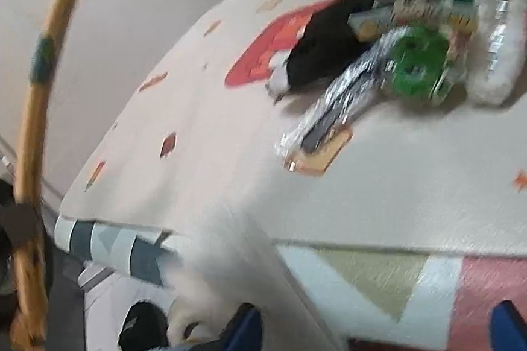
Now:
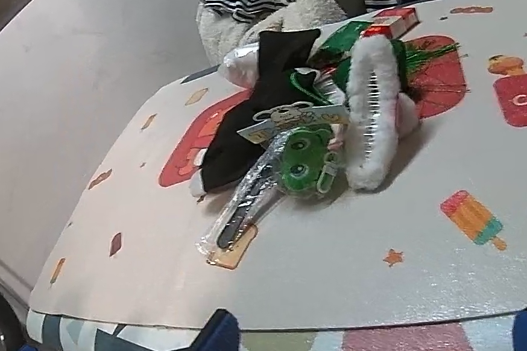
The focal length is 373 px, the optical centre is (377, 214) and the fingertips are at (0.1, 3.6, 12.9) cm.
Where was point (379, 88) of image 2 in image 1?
[513, 0]
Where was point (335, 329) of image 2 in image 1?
[452, 254]
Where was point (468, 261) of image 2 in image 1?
out of view
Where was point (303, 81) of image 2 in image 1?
out of view
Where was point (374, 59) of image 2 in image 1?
out of view
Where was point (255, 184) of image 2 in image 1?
[354, 84]
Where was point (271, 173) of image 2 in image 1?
[374, 74]
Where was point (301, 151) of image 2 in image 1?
[417, 52]
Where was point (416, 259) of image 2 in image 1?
out of view
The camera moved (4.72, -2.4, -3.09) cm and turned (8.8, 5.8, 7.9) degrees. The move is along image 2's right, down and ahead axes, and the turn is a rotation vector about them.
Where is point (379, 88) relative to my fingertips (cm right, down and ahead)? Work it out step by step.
Match in image 1: (513, 0)
Lens distortion: too large to triangulate
Estimated depth: about 26.1 cm
Right of the camera: about 0.2 cm
Down from the camera: about -9.2 cm
Offset = (right, down, depth) - fingertips = (0.2, -9.2, 26.1) - (0.1, 3.6, 12.9) = (0.1, -12.8, 13.2) cm
Between the fingers? no
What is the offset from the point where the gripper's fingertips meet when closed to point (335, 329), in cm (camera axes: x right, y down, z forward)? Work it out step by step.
Match in image 1: (452, 254)
Lens distortion: small
With the camera's turn undone = (452, 254) rotated by (-8.8, -5.8, -7.9) degrees = (424, 304)
Parallax in x = 424 - 335 = 89 px
Pixels from centre = 424 - 377 = 47 px
Depth = (focal length * move right - pixels from centre * move ahead) / parallax = (373 * 4.72 - 47 * (-3.09)) / 89 = (1760.56 - (-145.23)) / 89 = 1905.79 / 89 = 21.4 cm
Right of the camera: about -2.5 cm
Down from the camera: about 6.9 cm
Offset = (right, down, depth) - fingertips = (-2.5, 6.9, 21.4) - (0.1, 3.6, 12.9) = (-2.6, 3.3, 8.5) cm
Between the fingers? no
